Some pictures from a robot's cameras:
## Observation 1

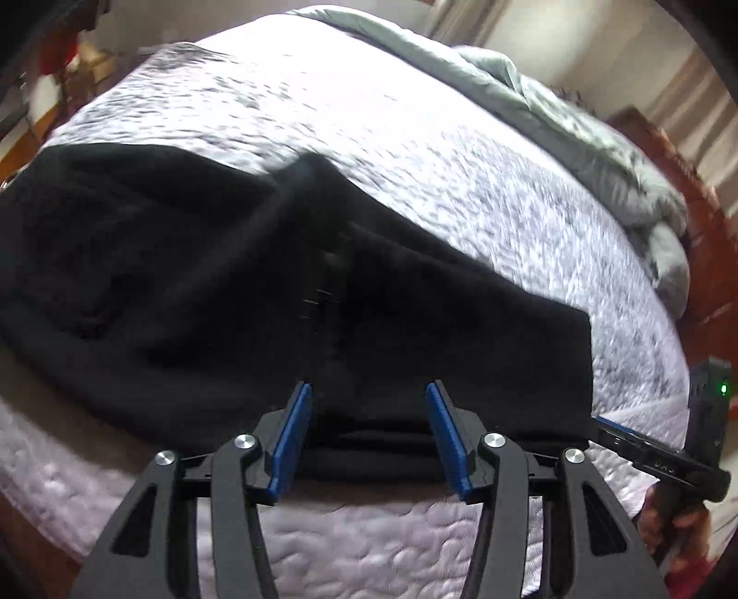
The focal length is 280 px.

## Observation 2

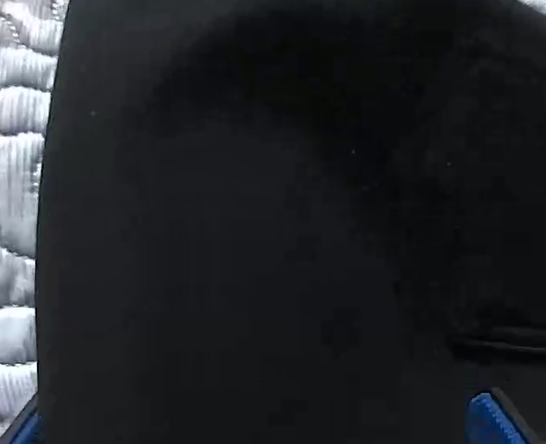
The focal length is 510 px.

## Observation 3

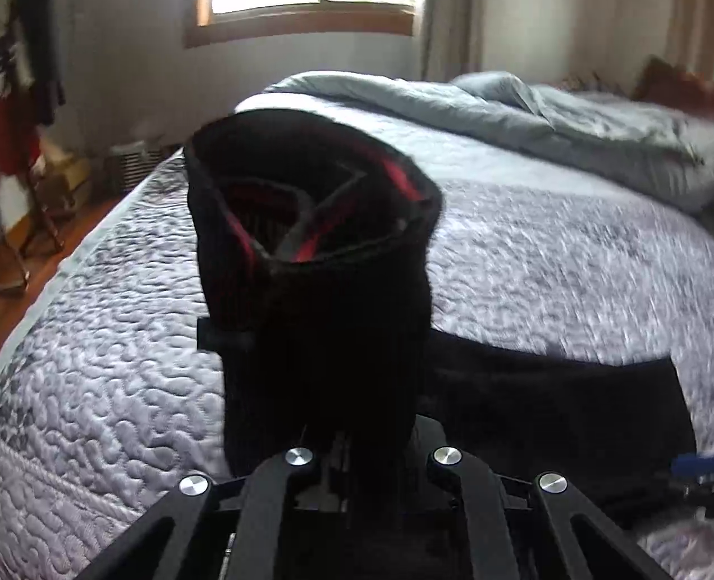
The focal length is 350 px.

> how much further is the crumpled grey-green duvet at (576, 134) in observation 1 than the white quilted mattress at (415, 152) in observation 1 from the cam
26.8 centimetres
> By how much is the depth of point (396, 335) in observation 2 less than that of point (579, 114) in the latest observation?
73.1 centimetres
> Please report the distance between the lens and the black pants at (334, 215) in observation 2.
12.1 centimetres
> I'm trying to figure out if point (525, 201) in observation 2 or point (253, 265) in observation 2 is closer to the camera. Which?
Point (253, 265) in observation 2
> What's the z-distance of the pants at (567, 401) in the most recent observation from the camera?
25.2 centimetres
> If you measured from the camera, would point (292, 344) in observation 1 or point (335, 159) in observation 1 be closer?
Point (292, 344) in observation 1
